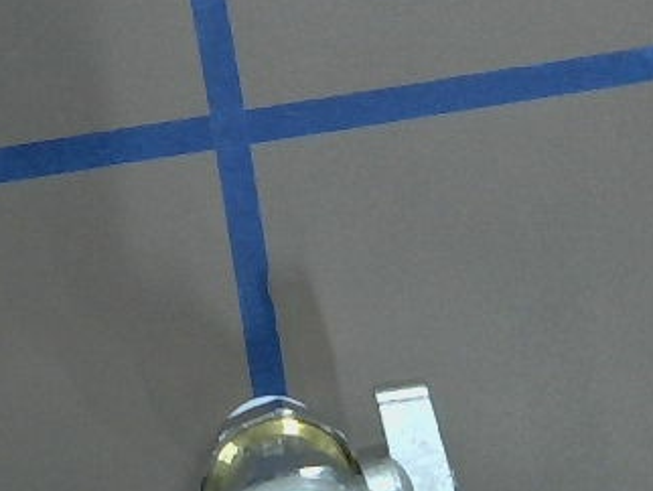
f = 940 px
In the real scene, the blue tape crossing at pixel [230, 128] and the point at [161, 489] are separated by eleven centimetres, point to point.
In the real scene, the point at [503, 349] and the point at [25, 289] are separated by fourteen centimetres, point to point.
In the real scene, the point at [635, 364] and the point at [337, 175] are separated by ten centimetres, point to point.
